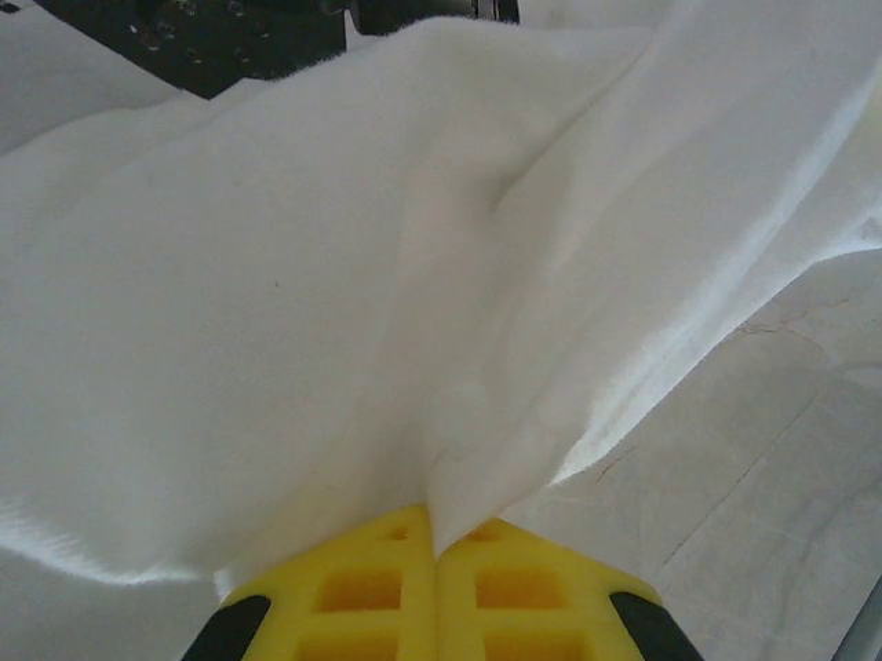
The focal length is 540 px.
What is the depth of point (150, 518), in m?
0.088
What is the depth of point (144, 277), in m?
0.087
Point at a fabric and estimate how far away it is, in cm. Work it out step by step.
Pixel: (408, 271)
Edges: (395, 36), (487, 517)
Size in pixels = √((487 - 395)² + (517 - 36)²) = 490 px
Physical size ≈ 9.1 cm
Distance = focal length · physical size / size in pixels = 540 · 9.1 / 490 = 10.0 cm
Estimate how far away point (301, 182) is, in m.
0.098
